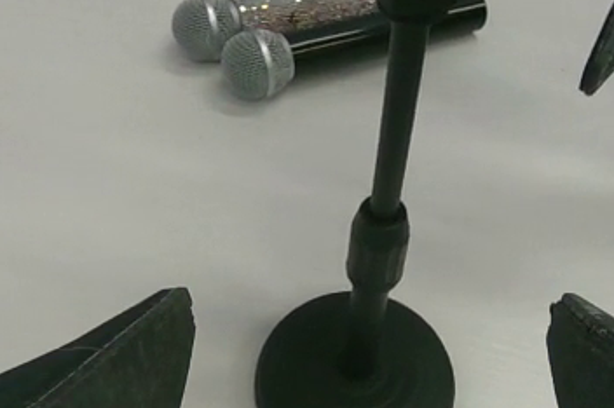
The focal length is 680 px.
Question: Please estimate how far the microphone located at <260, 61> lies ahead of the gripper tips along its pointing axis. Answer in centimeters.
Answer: 32.1 centimeters or so.

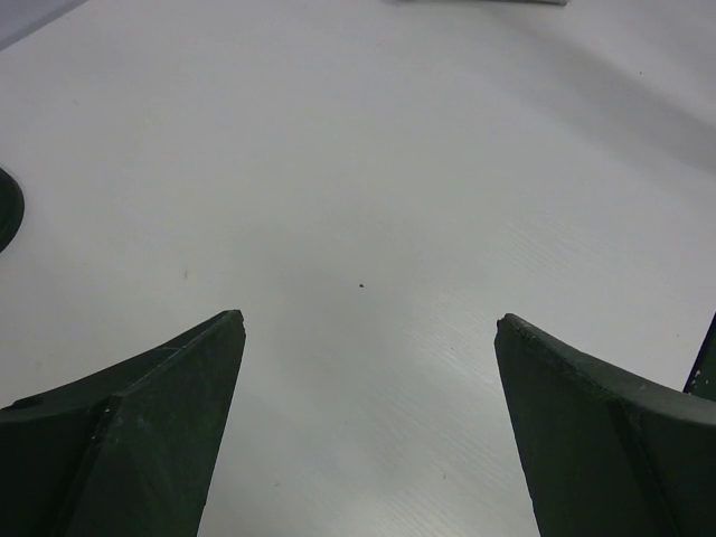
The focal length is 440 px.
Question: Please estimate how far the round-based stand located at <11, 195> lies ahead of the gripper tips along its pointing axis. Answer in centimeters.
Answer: 19.6 centimeters or so.

